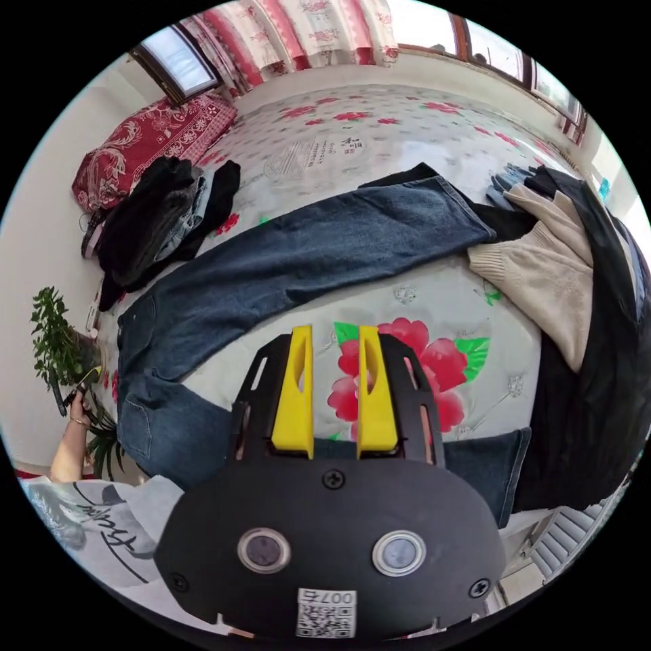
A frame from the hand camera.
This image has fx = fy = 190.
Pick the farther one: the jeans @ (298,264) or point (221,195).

Point (221,195)

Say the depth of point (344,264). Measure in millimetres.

About 445 mm

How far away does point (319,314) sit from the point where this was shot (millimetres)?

About 445 mm

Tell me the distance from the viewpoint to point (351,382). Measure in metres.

About 0.393 m

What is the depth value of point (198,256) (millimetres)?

About 562 mm

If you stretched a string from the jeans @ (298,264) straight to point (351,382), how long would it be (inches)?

About 12.5 in

